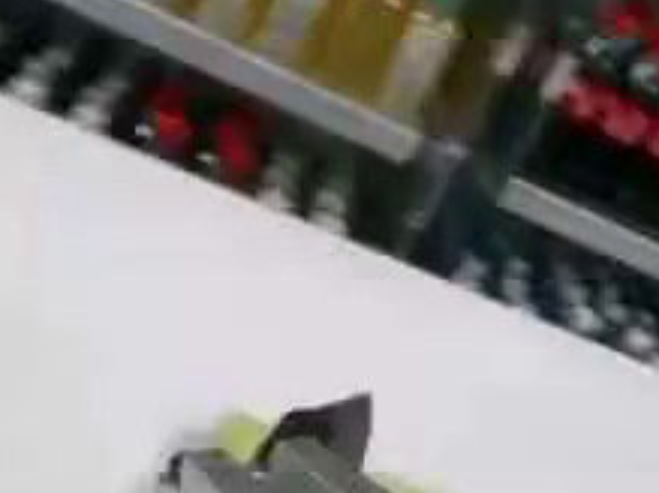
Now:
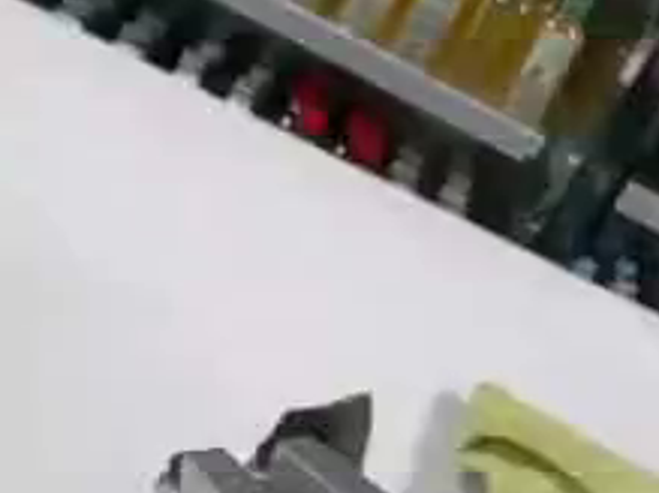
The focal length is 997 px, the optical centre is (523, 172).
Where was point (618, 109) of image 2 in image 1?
[497, 104]
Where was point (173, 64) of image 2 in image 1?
[9, 73]
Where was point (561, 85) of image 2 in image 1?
[436, 81]
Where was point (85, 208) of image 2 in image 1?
out of view
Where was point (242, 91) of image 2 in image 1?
[94, 100]
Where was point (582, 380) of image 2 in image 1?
[450, 400]
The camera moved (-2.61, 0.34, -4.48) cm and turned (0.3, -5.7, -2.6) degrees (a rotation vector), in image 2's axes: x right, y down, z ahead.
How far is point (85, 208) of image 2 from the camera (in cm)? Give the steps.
In image 1: out of view, so can't triangulate
Estimated depth: about 45.9 cm
